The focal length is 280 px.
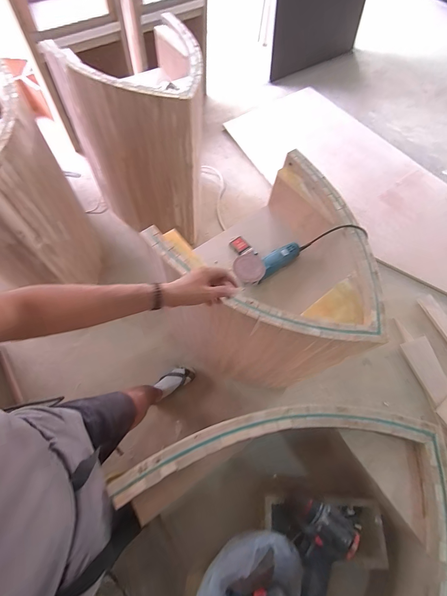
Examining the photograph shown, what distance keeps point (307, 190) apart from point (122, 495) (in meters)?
0.95

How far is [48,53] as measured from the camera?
1.20 m

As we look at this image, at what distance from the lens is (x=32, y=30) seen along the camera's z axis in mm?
1832

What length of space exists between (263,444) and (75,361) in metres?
1.24

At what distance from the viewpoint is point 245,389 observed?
143.8cm

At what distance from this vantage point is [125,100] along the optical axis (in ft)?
3.71

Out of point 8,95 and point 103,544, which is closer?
point 103,544

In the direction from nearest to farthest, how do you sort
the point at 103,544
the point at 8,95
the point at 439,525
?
the point at 103,544, the point at 439,525, the point at 8,95

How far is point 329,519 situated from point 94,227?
201.8 centimetres

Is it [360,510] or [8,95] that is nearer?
[360,510]

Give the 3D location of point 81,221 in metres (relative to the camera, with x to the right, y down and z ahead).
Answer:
(-0.698, -0.375, 1.367)

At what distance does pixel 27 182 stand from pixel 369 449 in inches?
53.94

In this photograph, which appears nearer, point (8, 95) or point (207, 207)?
point (8, 95)

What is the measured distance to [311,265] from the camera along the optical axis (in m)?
1.03

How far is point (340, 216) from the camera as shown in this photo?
0.88 meters

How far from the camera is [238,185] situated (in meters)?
2.37

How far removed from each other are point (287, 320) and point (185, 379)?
35.54 inches

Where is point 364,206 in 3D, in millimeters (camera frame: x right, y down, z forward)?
(1122, -725, 2218)

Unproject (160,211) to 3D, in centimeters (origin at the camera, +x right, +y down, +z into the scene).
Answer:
(-38.3, -52.9, 170.1)

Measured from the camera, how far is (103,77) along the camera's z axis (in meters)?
1.10

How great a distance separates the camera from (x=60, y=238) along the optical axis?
1240mm

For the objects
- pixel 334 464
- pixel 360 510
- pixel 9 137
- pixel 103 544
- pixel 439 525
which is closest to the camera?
pixel 103 544

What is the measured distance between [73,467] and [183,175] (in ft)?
4.44
